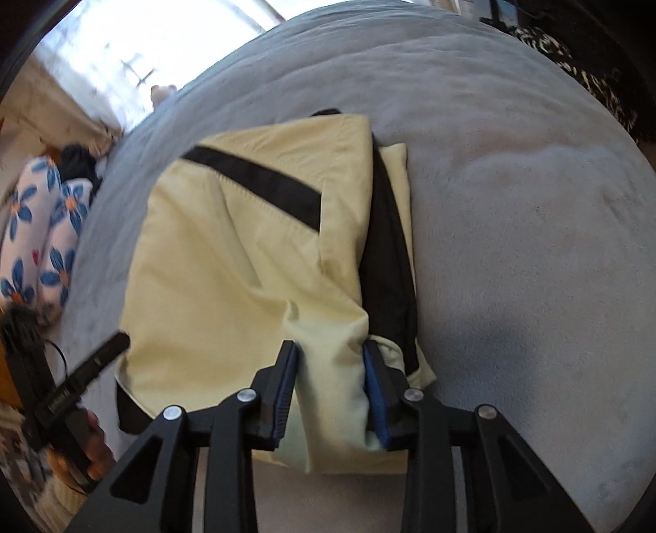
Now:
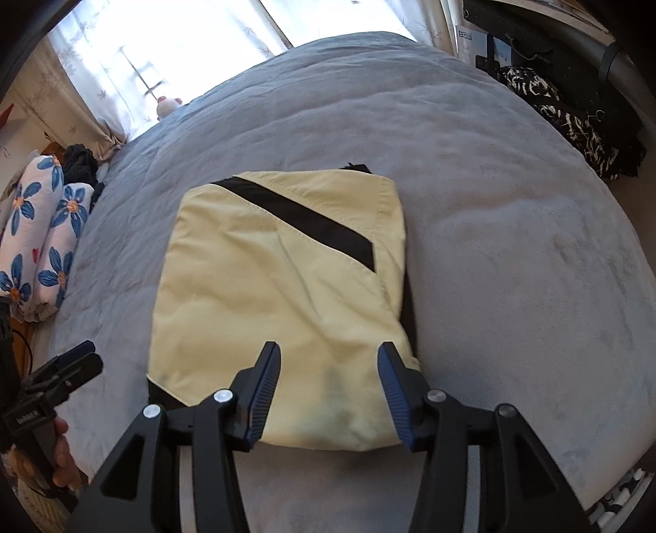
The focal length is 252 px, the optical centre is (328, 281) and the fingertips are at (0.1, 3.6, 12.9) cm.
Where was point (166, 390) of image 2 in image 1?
[131, 396]
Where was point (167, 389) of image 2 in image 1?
[133, 395]
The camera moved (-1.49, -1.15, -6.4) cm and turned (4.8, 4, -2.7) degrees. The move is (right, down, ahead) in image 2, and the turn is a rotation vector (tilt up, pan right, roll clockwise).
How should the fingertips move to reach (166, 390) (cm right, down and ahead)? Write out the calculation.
Match in image 1: (131, 396)
Lens distortion: too large to triangulate
Depth: about 18.2 cm
Right of the camera: about -15.2 cm
Down from the camera: about 10.1 cm
From the fingertips = (right, down, depth) - fingertips = (-15.2, 10.1, 18.2) - (0.1, 3.6, 12.9) = (-15.3, 6.5, 5.3) cm
If I closed now, would that point be between the fingertips? no
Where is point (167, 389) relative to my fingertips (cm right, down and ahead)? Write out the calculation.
Match in image 1: (133, 395)
Lens distortion: too large to triangulate
Depth: about 18.1 cm
Right of the camera: about -14.9 cm
Down from the camera: about 10.0 cm
From the fingertips = (right, down, depth) - fingertips = (-14.9, 10.0, 18.1) - (0.1, 3.6, 12.9) = (-15.0, 6.4, 5.2) cm
If I closed now, would that point be between the fingertips? no
